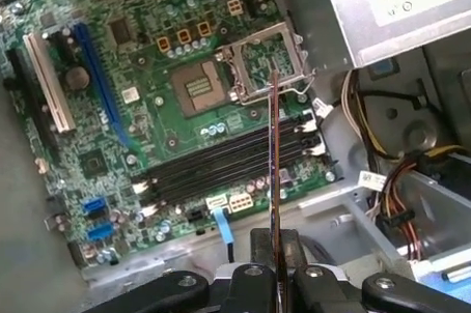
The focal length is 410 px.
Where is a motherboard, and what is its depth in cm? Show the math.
Position in the image: (136, 74)
Edges: (29, 141), (304, 53)
Size in pixels = sqrt((304 - 29)^2 + (141 - 53)^2) = 289 px
True size: about 24.9 cm
Depth = focal length * true size / size in pixels = 410 * 24.9 / 289 = 35.3 cm
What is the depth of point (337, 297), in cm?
10.0
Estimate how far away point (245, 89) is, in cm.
34.5
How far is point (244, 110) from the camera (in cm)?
35.1
